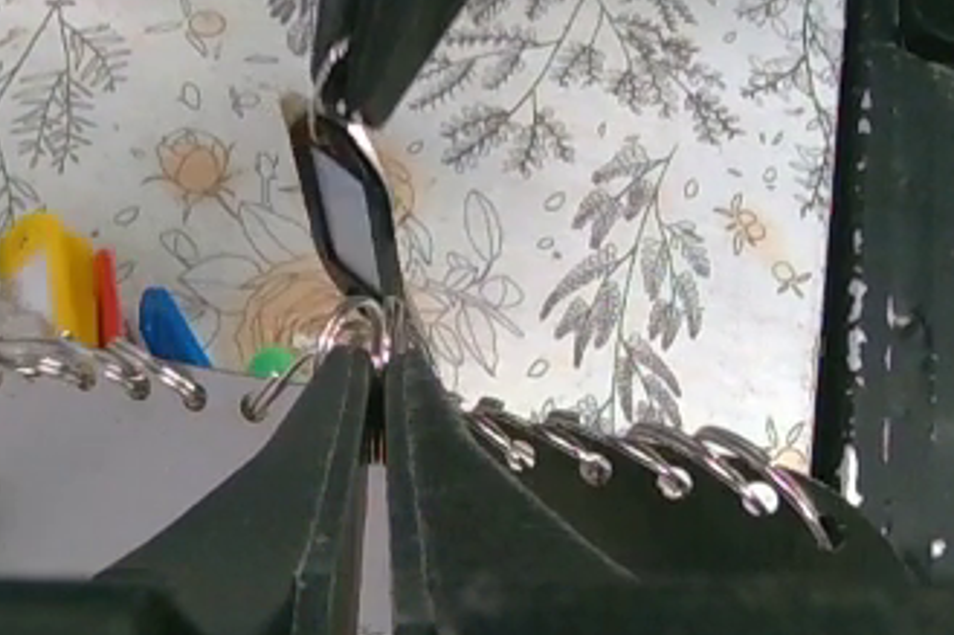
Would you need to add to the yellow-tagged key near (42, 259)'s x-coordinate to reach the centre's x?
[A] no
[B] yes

[B]

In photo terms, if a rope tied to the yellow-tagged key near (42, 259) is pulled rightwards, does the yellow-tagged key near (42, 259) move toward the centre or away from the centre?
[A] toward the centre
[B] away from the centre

[A]

